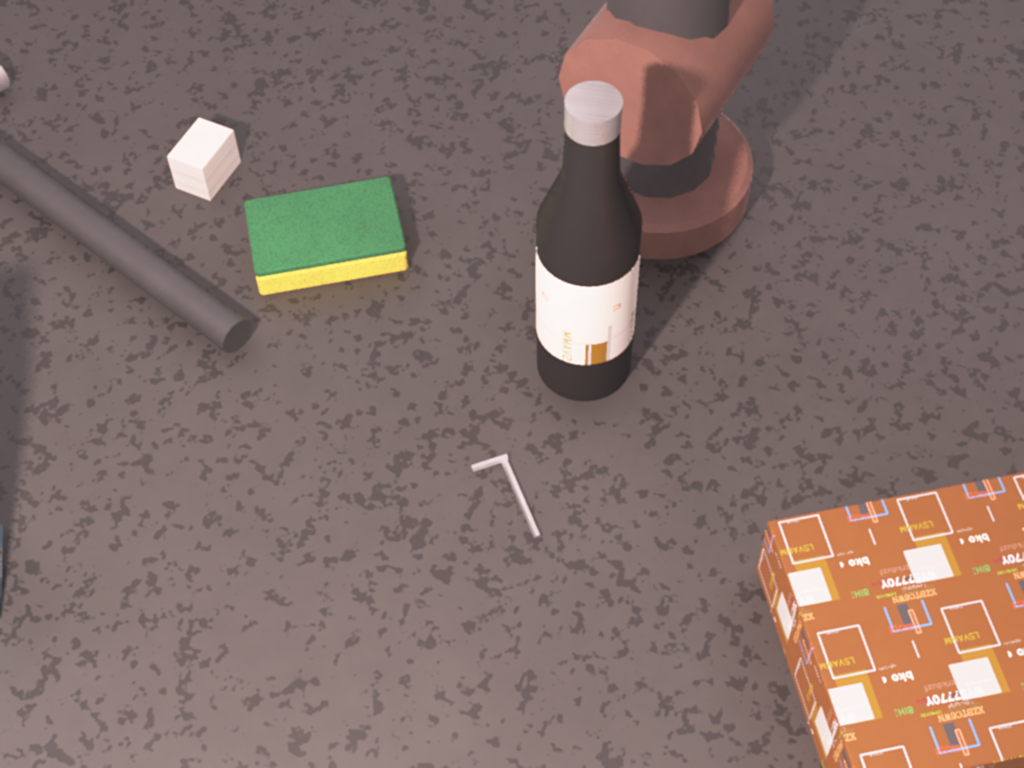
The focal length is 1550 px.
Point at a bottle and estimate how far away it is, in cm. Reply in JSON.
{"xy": [587, 254], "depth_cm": 85.4}
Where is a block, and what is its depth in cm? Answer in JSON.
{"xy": [204, 159], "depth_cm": 104.8}
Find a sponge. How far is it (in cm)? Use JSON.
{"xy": [325, 235], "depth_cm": 101.8}
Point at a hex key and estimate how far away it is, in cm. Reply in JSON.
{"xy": [515, 487], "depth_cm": 93.0}
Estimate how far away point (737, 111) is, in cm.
111.0
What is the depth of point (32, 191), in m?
1.047
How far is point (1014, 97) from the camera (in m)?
1.114
